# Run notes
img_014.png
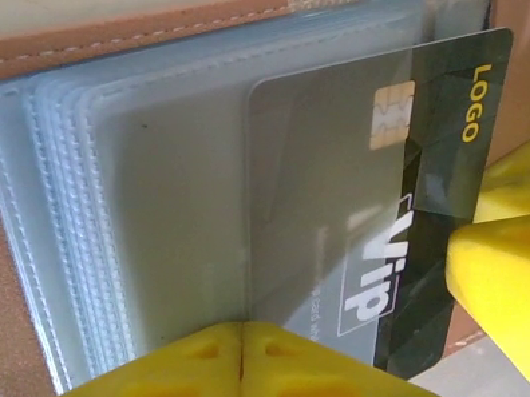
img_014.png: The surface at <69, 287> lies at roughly 7 cm from the camera.
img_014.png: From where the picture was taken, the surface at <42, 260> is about 7 cm away.
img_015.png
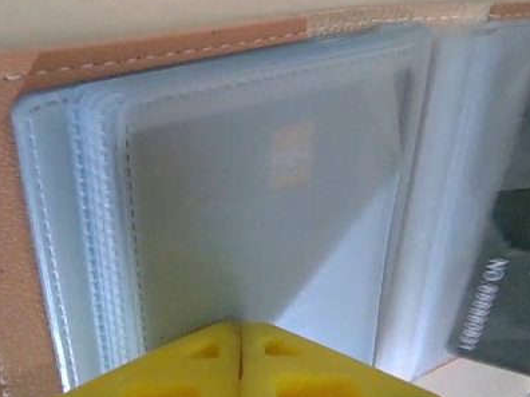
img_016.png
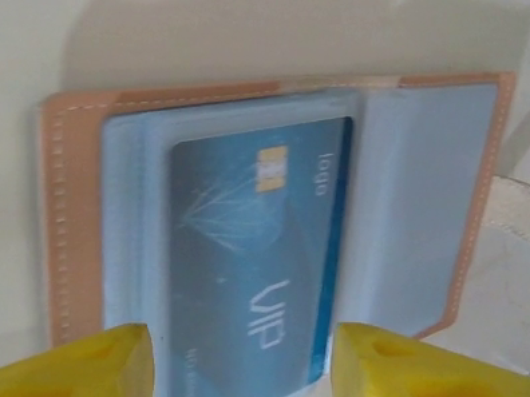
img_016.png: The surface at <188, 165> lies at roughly 11 cm from the camera.
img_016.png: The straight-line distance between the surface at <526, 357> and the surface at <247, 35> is 27 cm.
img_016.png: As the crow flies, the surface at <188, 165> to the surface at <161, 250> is 2 cm.
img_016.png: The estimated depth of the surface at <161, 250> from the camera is 12 cm.
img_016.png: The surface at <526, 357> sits 31 cm from the camera.
